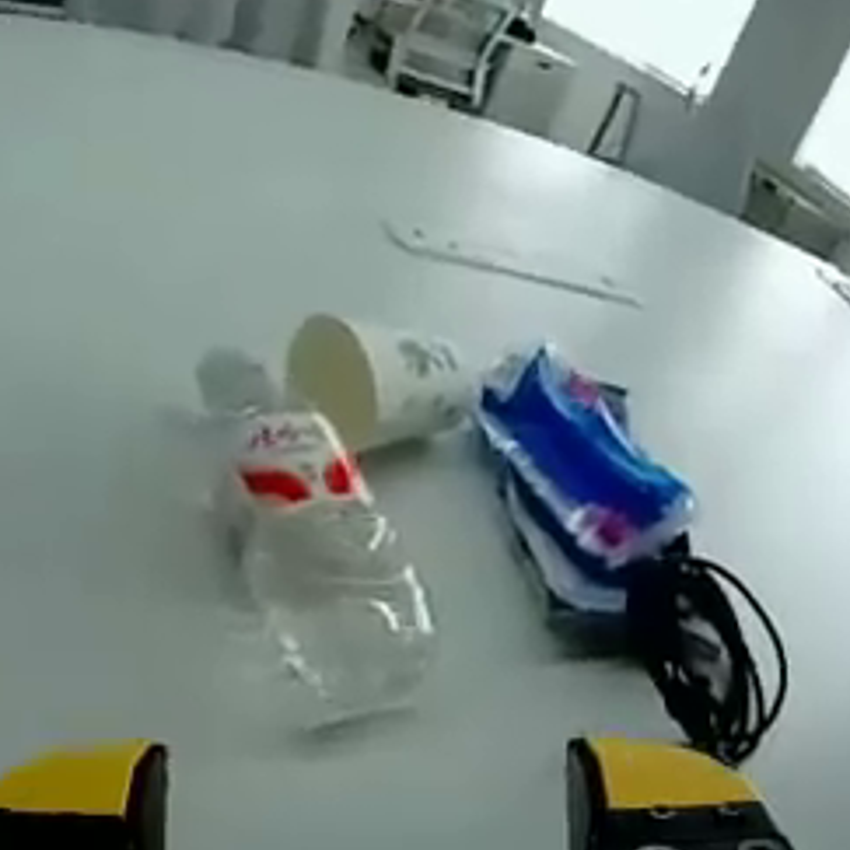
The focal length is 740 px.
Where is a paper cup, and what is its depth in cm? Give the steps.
Location: (390, 386)
Edges: (366, 451), (391, 331)
Apparent size = sqrt((391 - 366)^2 + (451 - 331)^2) = 123 px
True size ≈ 5.9 cm
Depth = focal length * true size / apparent size = 740 * 5.9 / 123 = 35.5 cm
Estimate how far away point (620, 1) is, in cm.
362.9
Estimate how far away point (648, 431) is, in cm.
52.2
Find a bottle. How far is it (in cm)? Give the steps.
Location: (334, 585)
Edges: (242, 560), (372, 499)
Apparent size = sqrt((372 - 242)^2 + (560 - 499)^2) = 144 px
True size ≈ 5.4 cm
Depth = focal length * true size / apparent size = 740 * 5.4 / 144 = 27.8 cm
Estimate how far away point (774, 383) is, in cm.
72.5
